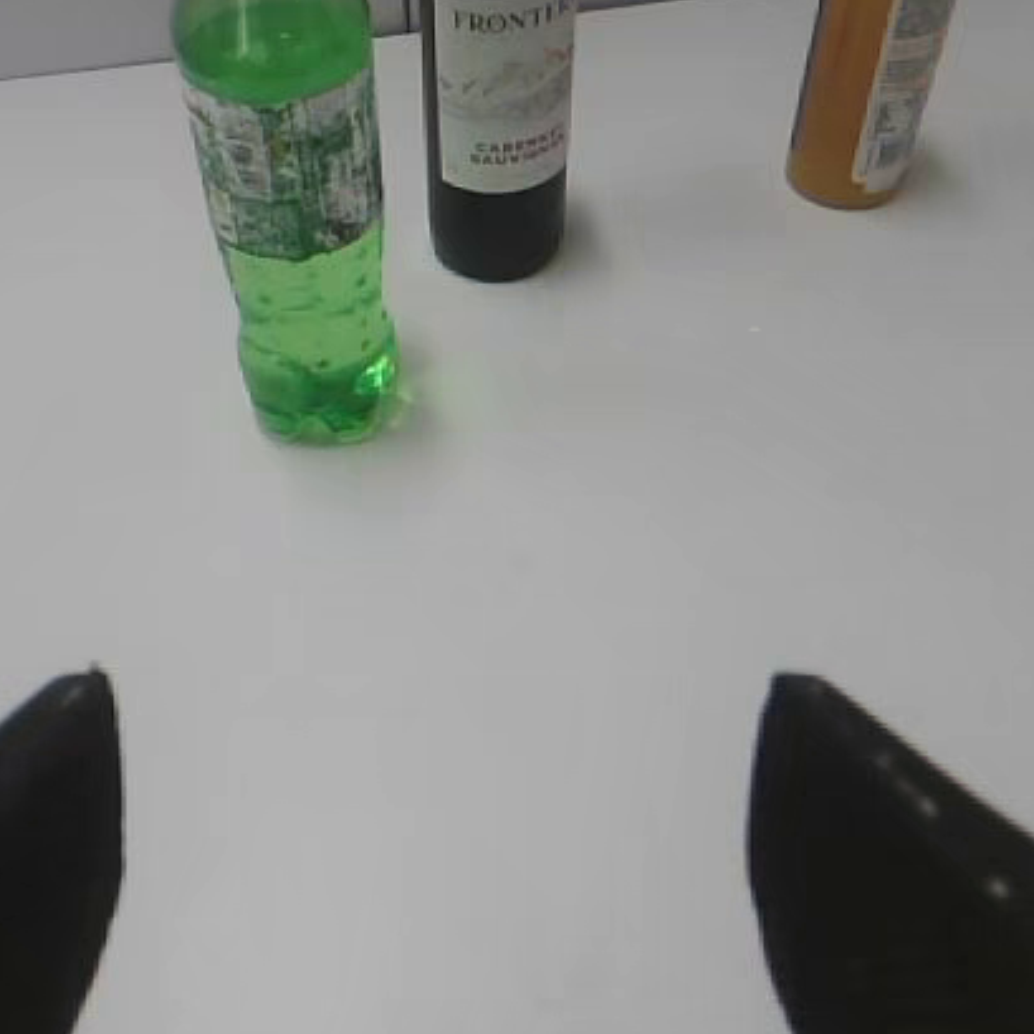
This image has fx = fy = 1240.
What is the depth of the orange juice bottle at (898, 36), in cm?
52.2
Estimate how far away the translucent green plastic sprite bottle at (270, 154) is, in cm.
39.7
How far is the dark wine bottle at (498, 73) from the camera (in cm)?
47.9
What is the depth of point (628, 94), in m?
0.672
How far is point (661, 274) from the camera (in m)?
0.566
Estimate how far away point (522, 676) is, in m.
0.419
